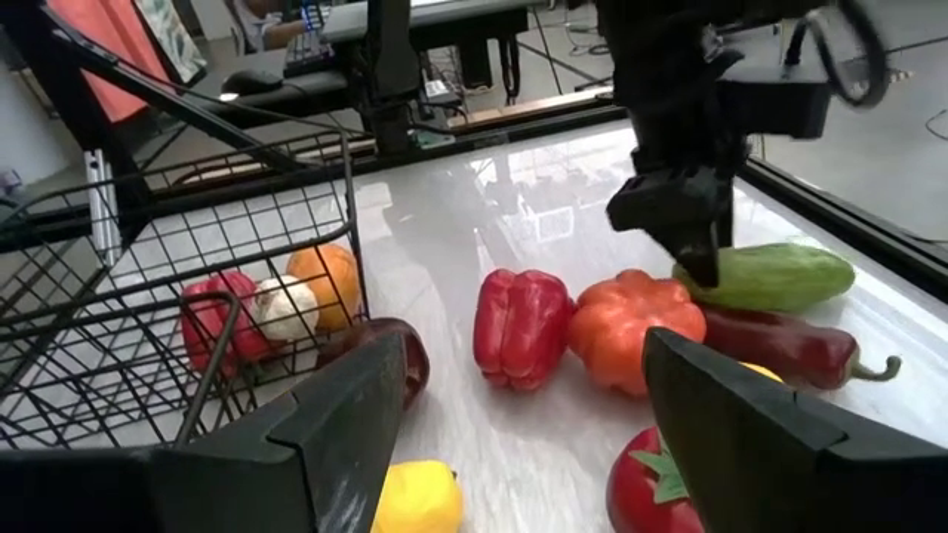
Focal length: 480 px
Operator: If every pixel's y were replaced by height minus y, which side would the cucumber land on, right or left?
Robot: right
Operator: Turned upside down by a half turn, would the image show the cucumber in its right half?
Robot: no
